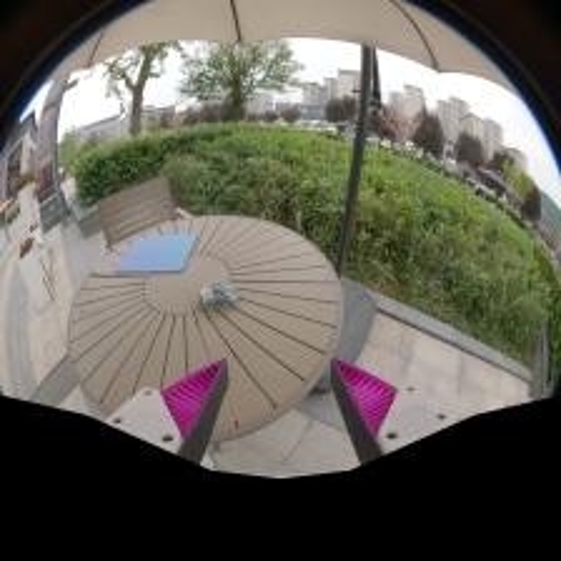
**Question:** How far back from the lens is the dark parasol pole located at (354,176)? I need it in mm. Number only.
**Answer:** 863

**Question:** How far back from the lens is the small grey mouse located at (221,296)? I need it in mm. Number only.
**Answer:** 481

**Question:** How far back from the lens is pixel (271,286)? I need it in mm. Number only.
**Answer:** 553

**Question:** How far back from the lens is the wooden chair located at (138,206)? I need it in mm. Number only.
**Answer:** 1040

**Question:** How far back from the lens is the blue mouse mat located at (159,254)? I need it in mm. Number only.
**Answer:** 627

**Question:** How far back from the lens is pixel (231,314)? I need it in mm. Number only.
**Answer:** 479

